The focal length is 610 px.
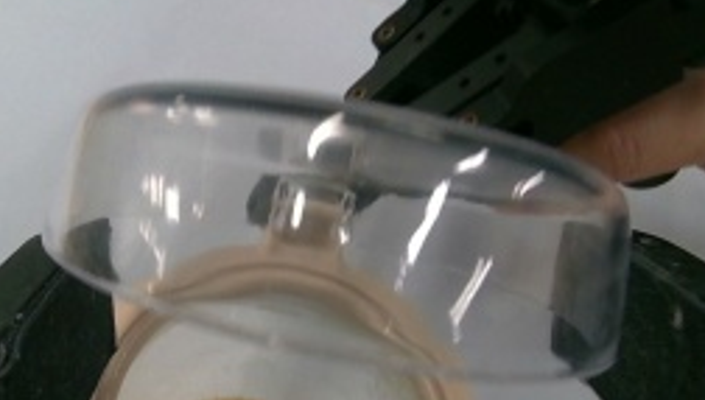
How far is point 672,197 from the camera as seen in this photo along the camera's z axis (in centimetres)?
32.3

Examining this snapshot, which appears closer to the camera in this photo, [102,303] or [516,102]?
[102,303]

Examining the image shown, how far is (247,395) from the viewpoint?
0.666ft

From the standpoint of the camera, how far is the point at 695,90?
0.167 metres

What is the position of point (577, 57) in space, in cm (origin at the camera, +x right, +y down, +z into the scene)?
(5.0, -3.2, 14.7)

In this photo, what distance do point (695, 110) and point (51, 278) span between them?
0.160 metres

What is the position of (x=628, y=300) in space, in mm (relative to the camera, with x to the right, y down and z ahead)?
(40, 15, 94)

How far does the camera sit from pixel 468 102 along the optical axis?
0.159 meters

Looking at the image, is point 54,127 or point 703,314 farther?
point 54,127

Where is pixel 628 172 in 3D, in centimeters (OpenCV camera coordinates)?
(7.4, -0.7, 17.6)

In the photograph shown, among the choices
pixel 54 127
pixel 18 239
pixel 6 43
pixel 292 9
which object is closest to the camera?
pixel 18 239

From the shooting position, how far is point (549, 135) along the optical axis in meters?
0.159

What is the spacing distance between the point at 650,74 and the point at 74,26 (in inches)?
10.62

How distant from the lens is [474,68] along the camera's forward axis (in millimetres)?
162

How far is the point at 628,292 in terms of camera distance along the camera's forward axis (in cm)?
9.4

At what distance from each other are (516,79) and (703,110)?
0.054 metres

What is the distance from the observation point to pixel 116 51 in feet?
0.989

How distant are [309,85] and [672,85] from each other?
193 mm

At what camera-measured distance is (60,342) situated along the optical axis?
0.252 ft

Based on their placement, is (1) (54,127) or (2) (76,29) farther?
(2) (76,29)

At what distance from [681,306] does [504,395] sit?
15.9 centimetres

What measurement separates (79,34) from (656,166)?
10.48 inches

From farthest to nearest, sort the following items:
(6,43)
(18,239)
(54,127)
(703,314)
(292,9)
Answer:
(292,9), (6,43), (54,127), (18,239), (703,314)
